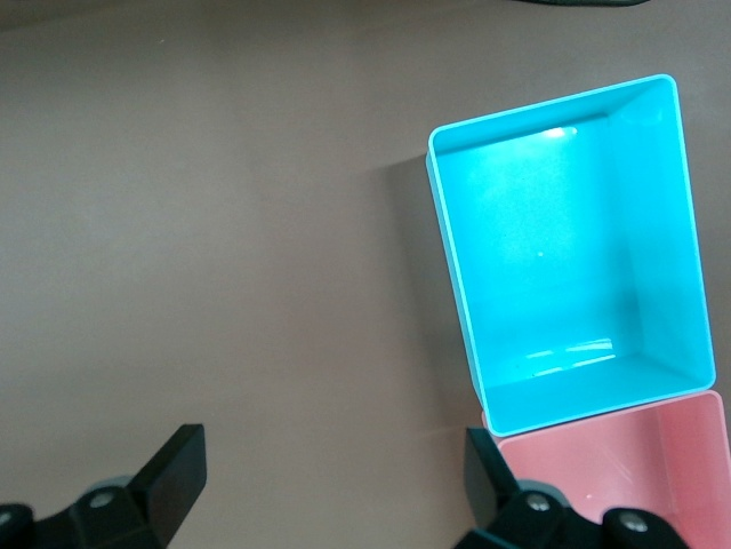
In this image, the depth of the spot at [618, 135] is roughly 51cm.
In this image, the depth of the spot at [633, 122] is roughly 48cm.
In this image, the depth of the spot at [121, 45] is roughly 50cm.
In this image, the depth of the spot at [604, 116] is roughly 51cm.
